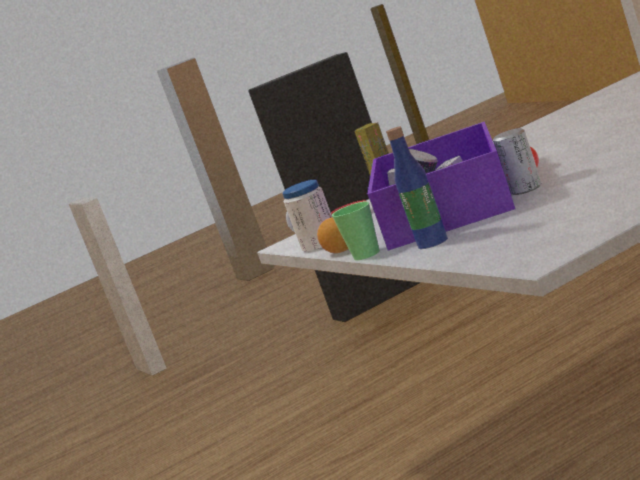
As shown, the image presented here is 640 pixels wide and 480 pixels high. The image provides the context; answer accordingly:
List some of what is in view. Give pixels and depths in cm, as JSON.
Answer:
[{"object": "bottle", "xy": [416, 194], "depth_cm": 215.7}, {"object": "can", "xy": [517, 161], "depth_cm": 230.9}]

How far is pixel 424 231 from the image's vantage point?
7.132 feet

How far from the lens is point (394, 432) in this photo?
305.4 cm

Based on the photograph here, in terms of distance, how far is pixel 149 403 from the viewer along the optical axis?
405.7 centimetres

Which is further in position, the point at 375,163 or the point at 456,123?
the point at 456,123

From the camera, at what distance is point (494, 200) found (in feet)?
7.323

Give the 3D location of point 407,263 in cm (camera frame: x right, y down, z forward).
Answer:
(16.1, 4.3, 213.1)

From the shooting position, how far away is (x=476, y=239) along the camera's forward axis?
6.962 ft

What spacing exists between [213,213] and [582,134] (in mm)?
2878

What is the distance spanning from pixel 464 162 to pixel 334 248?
1.092 feet

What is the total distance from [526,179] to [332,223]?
1.310ft

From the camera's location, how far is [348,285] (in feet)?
13.648

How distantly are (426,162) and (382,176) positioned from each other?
0.244 meters

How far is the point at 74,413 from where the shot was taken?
13.988 ft

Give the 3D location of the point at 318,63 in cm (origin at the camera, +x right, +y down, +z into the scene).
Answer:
(-0.5, -62.0, 408.0)

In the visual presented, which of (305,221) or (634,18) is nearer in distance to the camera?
(305,221)

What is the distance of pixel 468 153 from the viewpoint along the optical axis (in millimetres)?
2588

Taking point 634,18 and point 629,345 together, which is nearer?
point 629,345
